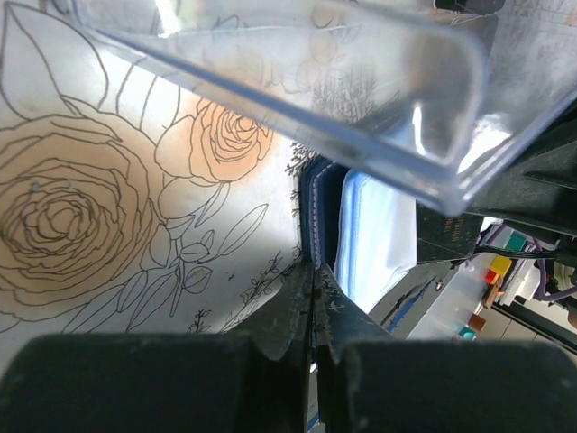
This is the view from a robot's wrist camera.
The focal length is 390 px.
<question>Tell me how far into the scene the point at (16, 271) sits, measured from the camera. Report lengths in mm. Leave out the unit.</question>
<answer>72</answer>
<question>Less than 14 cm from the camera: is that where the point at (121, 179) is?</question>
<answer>yes</answer>
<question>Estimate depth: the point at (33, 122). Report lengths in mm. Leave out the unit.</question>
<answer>64</answer>
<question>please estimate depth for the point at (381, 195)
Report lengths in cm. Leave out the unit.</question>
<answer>15.6</answer>
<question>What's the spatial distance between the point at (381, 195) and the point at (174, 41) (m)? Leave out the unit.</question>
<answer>0.104</answer>
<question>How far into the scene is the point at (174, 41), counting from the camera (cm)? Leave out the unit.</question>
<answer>7.5</answer>
